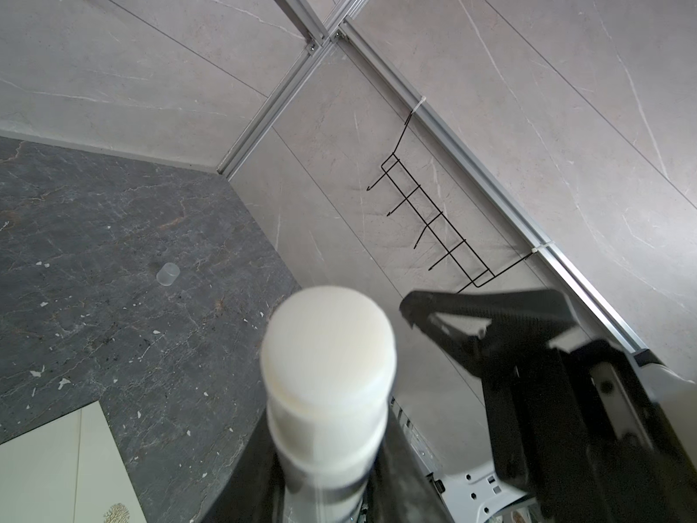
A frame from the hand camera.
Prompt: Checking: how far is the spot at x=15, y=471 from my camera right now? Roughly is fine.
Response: 23 cm

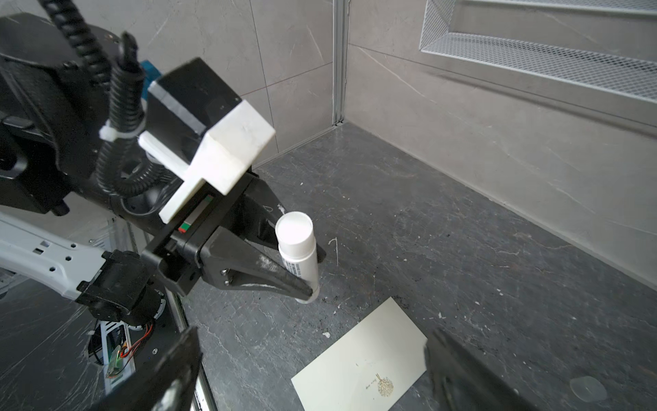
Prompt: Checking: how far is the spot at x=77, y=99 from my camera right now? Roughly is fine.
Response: 13 cm

